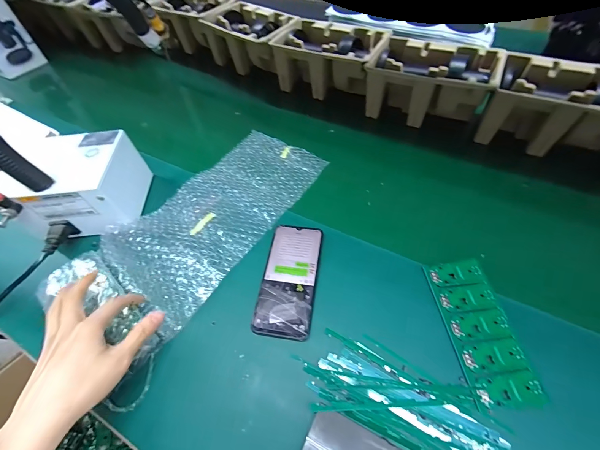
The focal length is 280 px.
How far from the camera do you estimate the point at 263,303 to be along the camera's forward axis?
0.37 metres

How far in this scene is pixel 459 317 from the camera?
351 millimetres

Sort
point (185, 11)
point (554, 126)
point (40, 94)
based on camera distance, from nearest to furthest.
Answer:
point (554, 126) < point (185, 11) < point (40, 94)

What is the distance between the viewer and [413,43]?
566 millimetres

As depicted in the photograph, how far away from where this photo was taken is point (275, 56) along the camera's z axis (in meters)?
0.64

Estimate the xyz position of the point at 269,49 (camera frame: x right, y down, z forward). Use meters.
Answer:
(-0.069, -0.391, 0.636)

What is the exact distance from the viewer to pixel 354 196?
2.369ft

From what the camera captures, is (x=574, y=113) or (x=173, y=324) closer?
(x=173, y=324)

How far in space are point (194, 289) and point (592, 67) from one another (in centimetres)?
73.6

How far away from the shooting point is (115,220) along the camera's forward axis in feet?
1.42

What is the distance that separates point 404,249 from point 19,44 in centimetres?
116.4

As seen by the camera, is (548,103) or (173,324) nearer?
(173,324)

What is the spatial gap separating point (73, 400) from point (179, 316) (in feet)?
0.42

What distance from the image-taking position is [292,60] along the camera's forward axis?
24.81 inches

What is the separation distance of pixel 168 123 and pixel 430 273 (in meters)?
1.02

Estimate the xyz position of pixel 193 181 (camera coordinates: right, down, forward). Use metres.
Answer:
(-0.189, -0.078, 0.506)

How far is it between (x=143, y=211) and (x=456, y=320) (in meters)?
0.50

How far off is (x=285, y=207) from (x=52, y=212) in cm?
33.2

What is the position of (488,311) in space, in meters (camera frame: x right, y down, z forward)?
(0.231, 0.107, 0.350)

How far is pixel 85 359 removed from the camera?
280 millimetres

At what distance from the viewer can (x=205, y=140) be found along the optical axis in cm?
110.0

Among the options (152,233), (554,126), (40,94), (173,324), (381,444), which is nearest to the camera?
(381,444)

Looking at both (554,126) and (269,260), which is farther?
(554,126)
